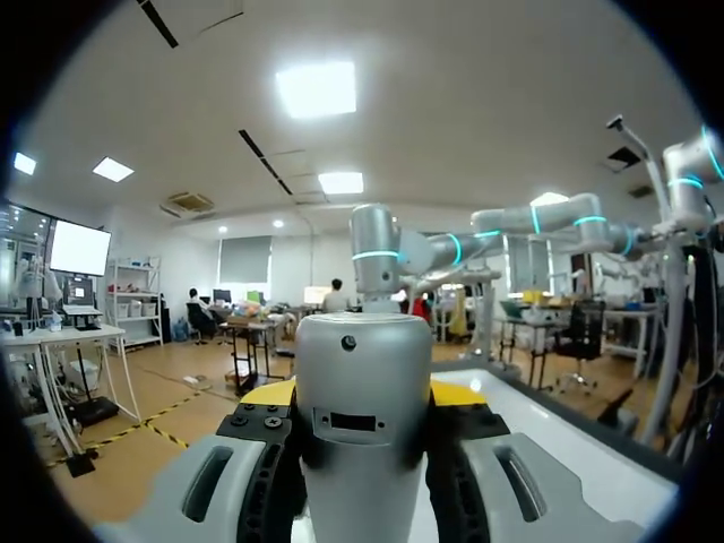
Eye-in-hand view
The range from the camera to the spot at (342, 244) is 4.98 metres.
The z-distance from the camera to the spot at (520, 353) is 3.00 metres.
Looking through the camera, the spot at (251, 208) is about 3.95 metres away.
